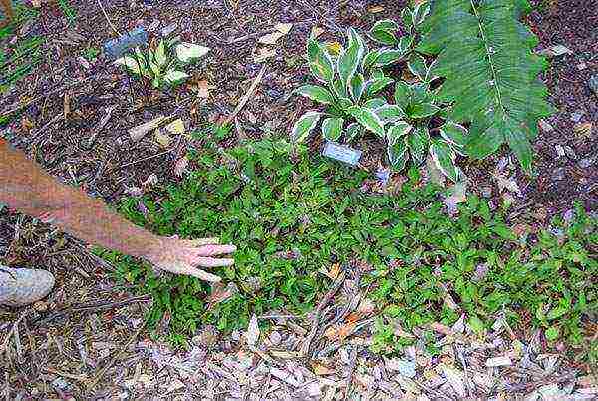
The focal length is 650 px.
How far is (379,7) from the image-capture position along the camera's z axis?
10.7ft

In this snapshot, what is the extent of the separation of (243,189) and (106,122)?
0.81m

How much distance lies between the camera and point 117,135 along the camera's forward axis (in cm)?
308

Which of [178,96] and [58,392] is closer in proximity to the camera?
[58,392]

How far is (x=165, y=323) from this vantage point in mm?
2623

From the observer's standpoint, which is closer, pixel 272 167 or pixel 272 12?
pixel 272 167

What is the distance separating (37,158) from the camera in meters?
3.08

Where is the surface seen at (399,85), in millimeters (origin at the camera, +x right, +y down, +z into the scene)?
(432, -497, 2826)

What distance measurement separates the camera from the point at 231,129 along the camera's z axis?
9.95 ft

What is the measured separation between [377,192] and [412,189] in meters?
0.15

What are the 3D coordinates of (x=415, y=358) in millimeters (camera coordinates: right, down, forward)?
(442, 601, 2492)

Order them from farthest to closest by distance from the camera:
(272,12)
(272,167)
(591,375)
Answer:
(272,12)
(272,167)
(591,375)

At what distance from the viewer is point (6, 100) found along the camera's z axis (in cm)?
329

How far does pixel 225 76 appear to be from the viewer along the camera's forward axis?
3.19m

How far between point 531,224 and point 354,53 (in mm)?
1051

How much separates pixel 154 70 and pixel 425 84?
1.27 m

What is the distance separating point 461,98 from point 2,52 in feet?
8.10

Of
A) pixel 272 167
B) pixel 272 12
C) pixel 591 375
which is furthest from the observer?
pixel 272 12

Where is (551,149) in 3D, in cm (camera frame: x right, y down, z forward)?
(108, -22, 280)

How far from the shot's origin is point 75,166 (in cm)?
303

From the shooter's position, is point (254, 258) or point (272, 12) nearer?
point (254, 258)

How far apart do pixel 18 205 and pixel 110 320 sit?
3.03 feet

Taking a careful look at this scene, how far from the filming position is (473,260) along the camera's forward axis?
259 cm
